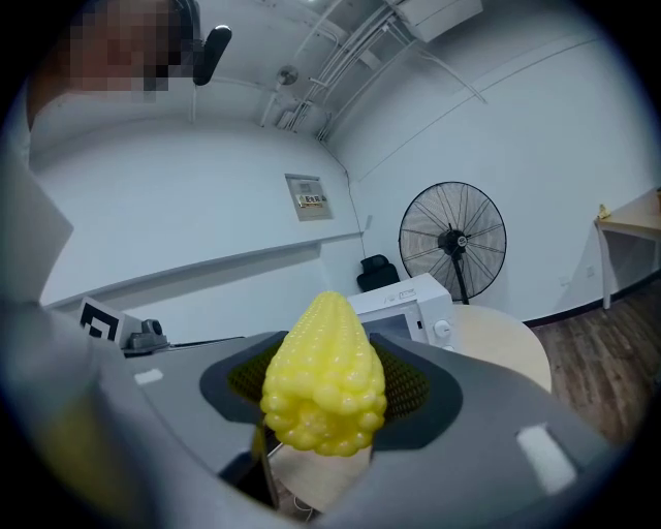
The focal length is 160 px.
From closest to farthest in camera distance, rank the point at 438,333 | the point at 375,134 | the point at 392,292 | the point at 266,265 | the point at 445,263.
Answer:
the point at 438,333
the point at 392,292
the point at 445,263
the point at 266,265
the point at 375,134

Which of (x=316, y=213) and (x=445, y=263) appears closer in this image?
(x=445, y=263)

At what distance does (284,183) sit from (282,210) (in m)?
0.315

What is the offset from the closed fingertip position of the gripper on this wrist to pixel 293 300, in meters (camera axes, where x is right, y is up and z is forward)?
(-0.311, -0.299, 1.184)

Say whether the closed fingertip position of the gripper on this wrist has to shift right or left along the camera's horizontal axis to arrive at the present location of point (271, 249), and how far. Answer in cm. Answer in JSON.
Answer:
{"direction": "left", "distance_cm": 47.1}

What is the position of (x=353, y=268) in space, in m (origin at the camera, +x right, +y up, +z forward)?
(0.245, -0.097, 1.667)

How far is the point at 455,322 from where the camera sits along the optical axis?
0.988 feet

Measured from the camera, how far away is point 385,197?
5.413 ft

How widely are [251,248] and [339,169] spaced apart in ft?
5.266

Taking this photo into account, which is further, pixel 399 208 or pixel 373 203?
pixel 373 203

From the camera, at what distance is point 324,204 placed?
65.48 inches

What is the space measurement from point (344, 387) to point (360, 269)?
1688 mm

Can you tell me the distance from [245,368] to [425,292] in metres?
0.430

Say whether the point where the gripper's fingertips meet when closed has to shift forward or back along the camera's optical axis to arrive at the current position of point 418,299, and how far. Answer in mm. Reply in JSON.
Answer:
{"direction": "forward", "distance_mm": 249}

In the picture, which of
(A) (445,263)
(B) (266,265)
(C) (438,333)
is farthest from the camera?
(B) (266,265)

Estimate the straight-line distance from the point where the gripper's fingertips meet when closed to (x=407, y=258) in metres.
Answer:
1.039

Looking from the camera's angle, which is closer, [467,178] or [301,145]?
[467,178]

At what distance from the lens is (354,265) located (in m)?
1.690

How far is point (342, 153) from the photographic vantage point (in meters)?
1.911

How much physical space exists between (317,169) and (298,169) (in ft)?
0.895

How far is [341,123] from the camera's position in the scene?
5.719ft

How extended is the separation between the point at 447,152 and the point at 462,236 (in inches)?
34.92

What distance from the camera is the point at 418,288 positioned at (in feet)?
1.426

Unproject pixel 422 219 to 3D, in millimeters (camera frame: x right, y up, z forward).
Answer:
(608, 262, 929)

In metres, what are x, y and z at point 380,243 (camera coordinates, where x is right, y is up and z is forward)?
(0.599, 0.191, 1.828)

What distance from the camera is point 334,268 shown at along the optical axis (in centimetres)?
152.5

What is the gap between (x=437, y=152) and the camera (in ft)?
3.686
